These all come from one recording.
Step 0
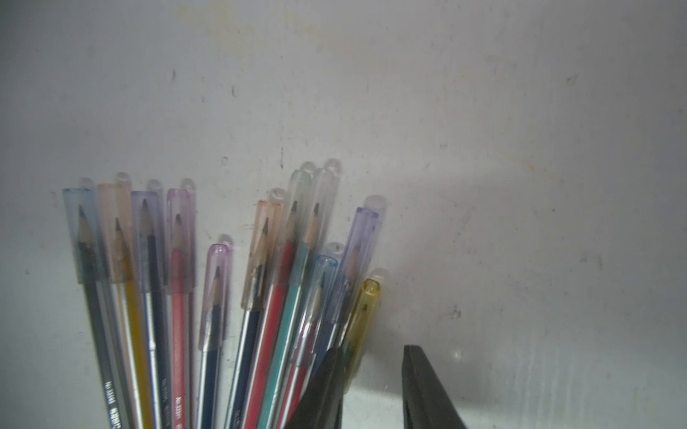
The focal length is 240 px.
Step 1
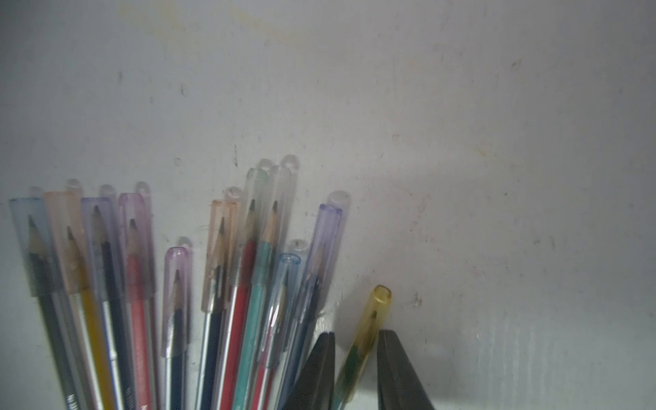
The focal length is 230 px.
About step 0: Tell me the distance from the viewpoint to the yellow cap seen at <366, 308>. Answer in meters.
roughly 0.104 m
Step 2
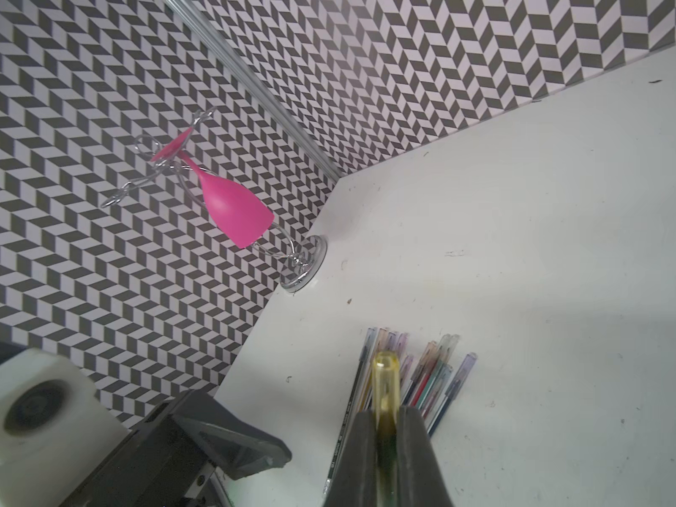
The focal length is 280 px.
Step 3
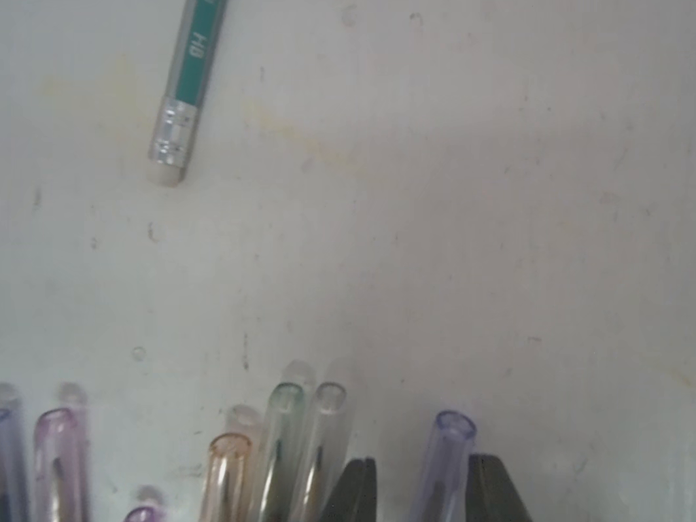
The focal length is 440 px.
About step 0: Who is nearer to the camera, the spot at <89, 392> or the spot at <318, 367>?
the spot at <318, 367>
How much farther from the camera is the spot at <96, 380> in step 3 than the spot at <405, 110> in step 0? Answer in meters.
0.029 m
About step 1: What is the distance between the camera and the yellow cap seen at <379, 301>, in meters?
roughly 0.097 m
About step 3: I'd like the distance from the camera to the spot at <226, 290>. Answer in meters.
roughly 0.116 m
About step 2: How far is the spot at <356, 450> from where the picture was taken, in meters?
roughly 0.072 m
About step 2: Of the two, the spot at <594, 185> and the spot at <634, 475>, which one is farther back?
the spot at <594, 185>
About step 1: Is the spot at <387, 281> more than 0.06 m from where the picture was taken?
yep
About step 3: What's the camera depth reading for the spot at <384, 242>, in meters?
roughly 0.105 m
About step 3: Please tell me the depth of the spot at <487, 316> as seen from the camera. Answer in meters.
roughly 0.100 m
